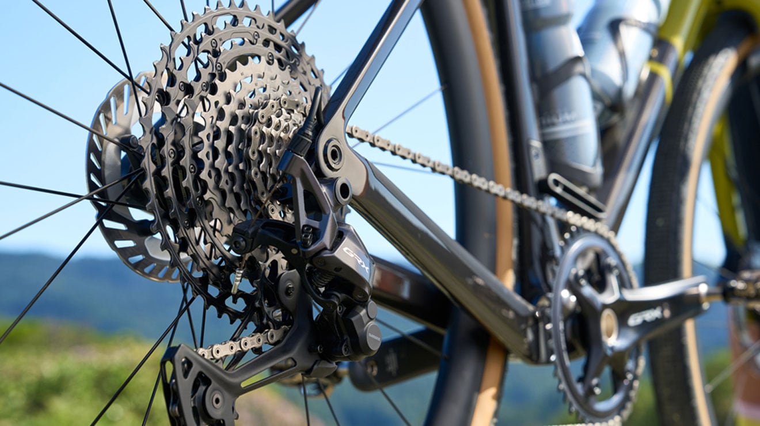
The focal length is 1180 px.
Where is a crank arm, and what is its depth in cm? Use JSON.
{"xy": [641, 310], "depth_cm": 101.4}
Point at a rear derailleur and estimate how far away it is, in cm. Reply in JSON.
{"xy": [298, 295], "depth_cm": 73.9}
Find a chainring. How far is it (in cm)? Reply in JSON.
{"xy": [591, 333], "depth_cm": 95.7}
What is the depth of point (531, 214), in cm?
96.7
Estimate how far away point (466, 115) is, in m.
0.96
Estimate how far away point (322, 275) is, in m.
0.72
